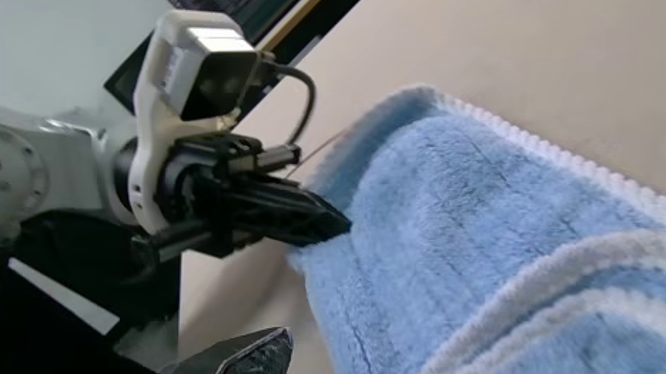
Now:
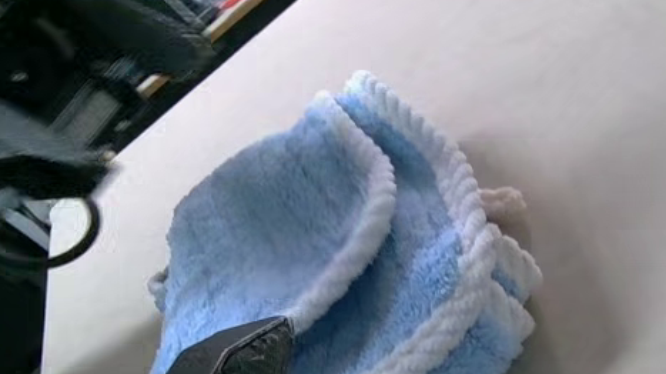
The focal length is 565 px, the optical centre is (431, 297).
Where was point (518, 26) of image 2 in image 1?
out of view
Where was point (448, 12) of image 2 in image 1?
out of view
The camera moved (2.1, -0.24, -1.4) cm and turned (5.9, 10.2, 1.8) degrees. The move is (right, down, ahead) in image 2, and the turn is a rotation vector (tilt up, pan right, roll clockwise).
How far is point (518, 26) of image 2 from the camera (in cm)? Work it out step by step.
In image 1: out of view, so can't triangulate
Depth by eye ~ 29.5 cm
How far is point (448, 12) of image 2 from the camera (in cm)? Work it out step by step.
In image 1: out of view, so can't triangulate
Depth by eye ~ 35.5 cm
